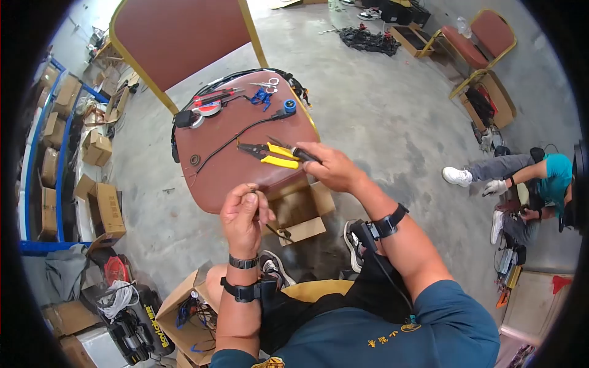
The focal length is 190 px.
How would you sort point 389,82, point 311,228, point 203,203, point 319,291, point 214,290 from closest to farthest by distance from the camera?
point 214,290, point 203,203, point 319,291, point 311,228, point 389,82

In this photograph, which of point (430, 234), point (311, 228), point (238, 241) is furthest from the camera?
point (430, 234)

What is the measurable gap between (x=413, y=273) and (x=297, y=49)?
53.94 inches

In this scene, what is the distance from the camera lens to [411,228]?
29.9 cm

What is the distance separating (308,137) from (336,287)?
1.546ft

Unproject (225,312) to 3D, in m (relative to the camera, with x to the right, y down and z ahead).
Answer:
(-0.148, 0.252, 0.294)

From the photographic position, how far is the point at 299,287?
58.7 cm

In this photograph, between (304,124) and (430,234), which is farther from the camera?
(430,234)

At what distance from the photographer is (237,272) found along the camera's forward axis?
0.308 metres

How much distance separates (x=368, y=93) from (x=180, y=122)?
995mm

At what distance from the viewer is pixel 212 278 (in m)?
0.367

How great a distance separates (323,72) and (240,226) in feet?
3.533

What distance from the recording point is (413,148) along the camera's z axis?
925 millimetres

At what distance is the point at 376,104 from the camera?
958 millimetres

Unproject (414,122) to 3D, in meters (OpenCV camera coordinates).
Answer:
(0.709, -0.396, 0.954)

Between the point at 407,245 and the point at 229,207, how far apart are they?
0.328 metres

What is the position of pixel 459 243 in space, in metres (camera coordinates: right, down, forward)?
(1.005, 0.352, 0.823)

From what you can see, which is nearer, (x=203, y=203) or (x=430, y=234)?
(x=203, y=203)

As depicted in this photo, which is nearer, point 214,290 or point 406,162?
point 214,290

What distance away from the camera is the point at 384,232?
0.318m

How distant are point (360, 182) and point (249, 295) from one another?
0.299 meters

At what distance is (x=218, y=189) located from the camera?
0.458 m

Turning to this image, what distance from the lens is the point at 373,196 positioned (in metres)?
0.318
